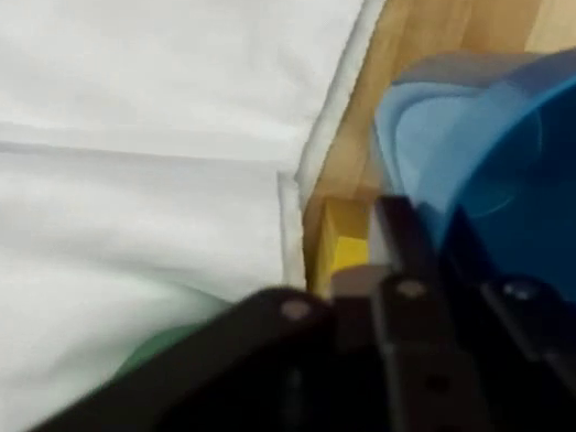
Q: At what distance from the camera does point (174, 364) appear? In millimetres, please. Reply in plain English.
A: The z-distance from the camera to point (174, 364) is 109 mm.
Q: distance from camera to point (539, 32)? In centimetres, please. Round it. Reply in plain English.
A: Point (539, 32) has a depth from the camera of 33 cm.
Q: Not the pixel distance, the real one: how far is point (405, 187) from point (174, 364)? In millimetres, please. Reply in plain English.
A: distance from point (405, 187) to point (174, 364) is roughly 88 mm
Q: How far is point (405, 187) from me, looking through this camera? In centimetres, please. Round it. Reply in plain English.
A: Relative to the camera, point (405, 187) sits at a depth of 18 cm.
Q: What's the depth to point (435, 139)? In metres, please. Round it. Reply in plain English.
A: The depth of point (435, 139) is 0.17 m.
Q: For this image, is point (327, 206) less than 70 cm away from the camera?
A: yes
